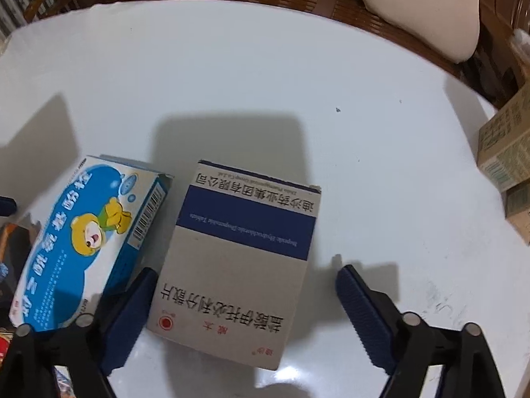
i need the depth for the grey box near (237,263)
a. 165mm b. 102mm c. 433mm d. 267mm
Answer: b
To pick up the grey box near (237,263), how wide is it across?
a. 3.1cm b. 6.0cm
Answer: b
